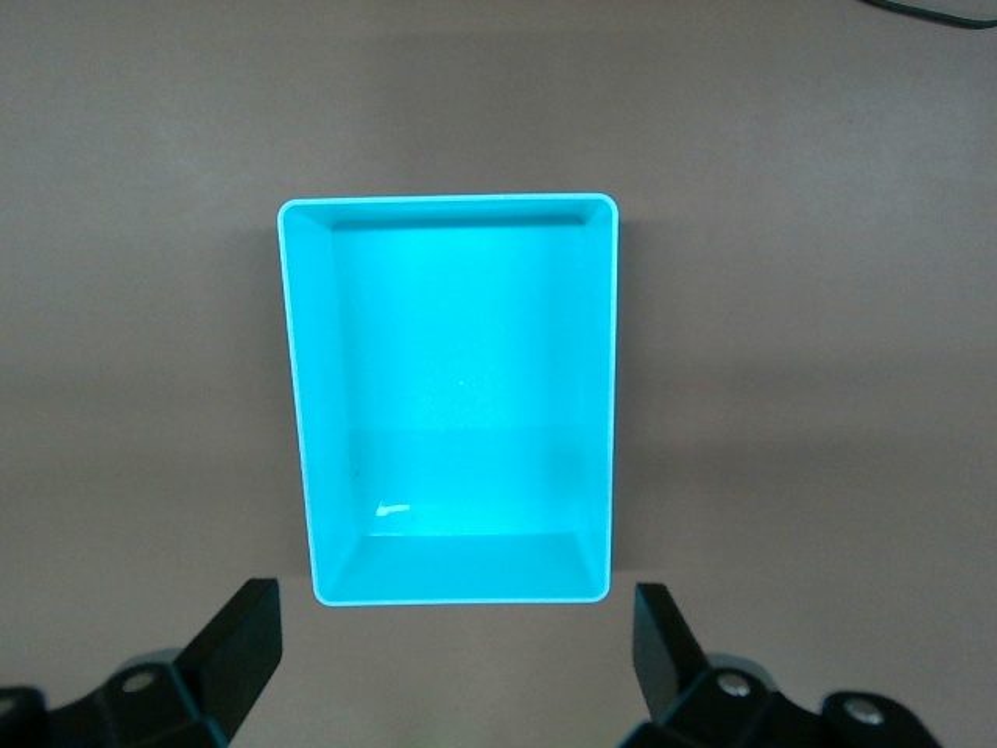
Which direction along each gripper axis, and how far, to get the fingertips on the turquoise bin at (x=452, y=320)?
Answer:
Shift 2.9 centimeters left, 6.6 centimeters up and 37.4 centimeters forward.
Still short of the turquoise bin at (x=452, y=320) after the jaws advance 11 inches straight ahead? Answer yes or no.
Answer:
yes
